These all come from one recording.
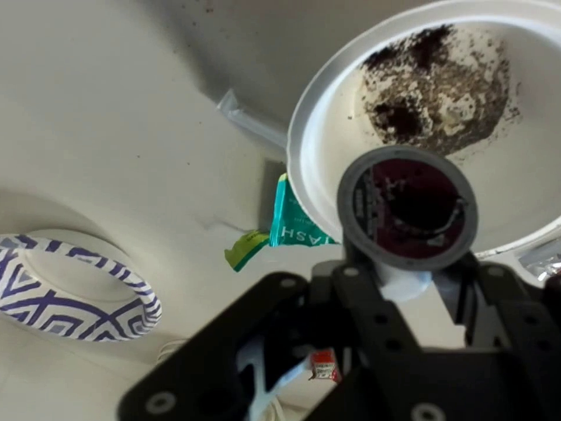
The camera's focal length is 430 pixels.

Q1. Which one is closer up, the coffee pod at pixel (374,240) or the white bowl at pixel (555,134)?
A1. The coffee pod.

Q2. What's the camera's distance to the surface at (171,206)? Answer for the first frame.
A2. 0.325 metres.

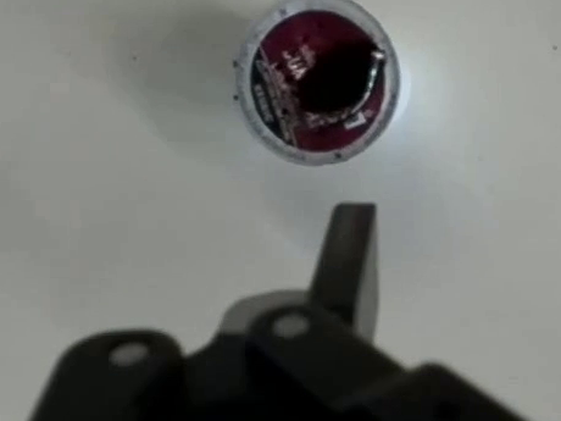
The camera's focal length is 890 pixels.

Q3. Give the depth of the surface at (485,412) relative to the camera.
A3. 0.091 metres.

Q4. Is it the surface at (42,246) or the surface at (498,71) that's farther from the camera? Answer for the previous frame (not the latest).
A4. The surface at (42,246).

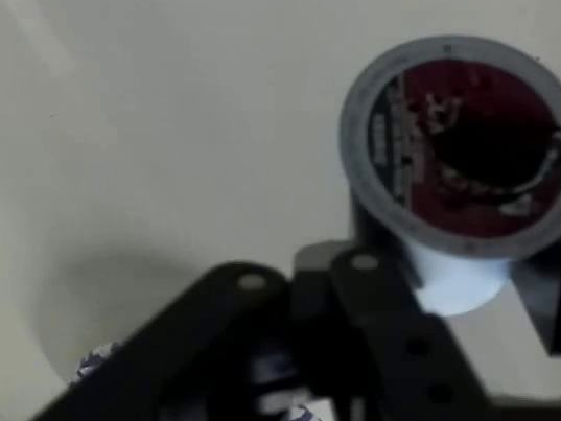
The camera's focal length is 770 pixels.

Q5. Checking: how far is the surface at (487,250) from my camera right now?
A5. 0.137 metres.

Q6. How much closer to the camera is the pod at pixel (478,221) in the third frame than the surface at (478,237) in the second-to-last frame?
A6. 0.152 metres.

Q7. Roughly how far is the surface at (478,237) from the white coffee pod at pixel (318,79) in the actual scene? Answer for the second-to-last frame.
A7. 0.078 metres.

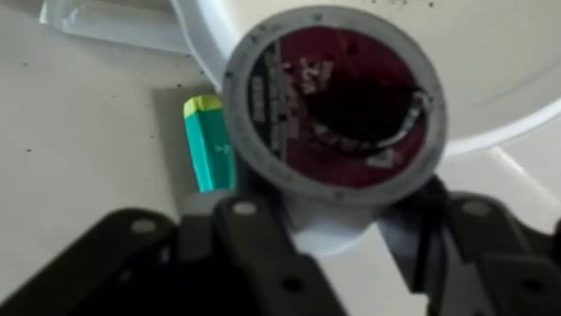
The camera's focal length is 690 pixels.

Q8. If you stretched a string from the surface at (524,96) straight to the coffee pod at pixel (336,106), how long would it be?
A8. 0.098 metres.

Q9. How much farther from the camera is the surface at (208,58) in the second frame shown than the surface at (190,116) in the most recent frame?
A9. 0.067 metres.

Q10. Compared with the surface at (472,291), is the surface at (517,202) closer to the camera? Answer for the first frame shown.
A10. Nope.

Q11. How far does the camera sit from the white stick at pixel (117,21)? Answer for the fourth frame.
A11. 0.224 metres.

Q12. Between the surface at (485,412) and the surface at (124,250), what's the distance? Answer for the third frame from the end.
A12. 0.255 metres.

